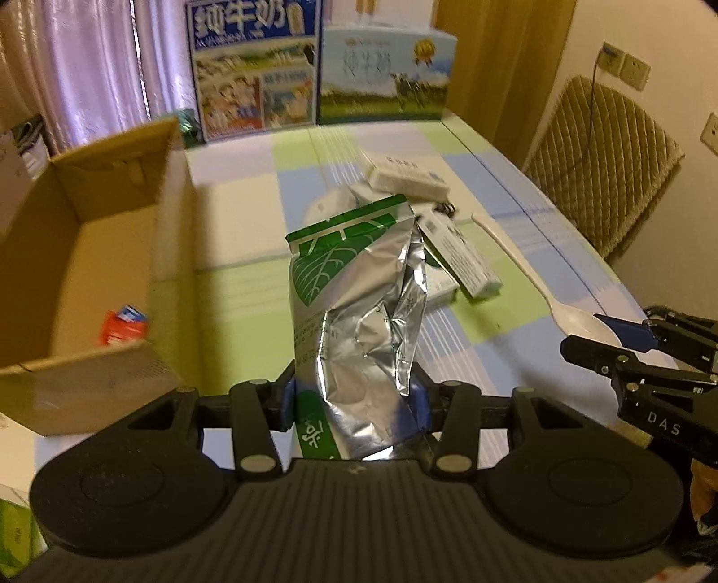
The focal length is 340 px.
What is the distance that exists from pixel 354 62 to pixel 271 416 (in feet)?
2.002

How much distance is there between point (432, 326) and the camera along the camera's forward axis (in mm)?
341

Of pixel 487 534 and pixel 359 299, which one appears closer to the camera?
pixel 487 534

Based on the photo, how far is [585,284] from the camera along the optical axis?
1.318 feet

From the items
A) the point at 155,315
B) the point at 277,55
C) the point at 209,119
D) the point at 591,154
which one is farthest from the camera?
the point at 591,154

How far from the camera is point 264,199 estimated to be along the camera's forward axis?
0.447 m

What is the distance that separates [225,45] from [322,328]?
0.534 m

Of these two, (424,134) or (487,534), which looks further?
(424,134)

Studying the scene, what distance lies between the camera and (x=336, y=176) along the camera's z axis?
493mm

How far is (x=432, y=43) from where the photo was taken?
0.508m

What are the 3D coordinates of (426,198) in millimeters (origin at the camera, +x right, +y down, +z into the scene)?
(97, -129, 463)

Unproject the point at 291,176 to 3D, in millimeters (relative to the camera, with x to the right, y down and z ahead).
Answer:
(-102, -172, 487)

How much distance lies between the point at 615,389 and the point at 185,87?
1625 mm

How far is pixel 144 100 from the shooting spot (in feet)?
3.553

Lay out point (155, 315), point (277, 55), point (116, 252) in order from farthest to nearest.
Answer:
point (277, 55), point (116, 252), point (155, 315)

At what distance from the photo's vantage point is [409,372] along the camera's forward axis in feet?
0.416

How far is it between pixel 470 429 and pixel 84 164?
1.686 ft

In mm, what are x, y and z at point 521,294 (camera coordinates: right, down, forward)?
(201, 8, 380)

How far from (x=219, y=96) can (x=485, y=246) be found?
498mm

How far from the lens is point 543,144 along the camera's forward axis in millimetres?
889

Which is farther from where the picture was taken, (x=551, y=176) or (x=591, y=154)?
(x=551, y=176)

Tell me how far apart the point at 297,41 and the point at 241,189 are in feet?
0.917

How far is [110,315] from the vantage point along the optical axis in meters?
0.262
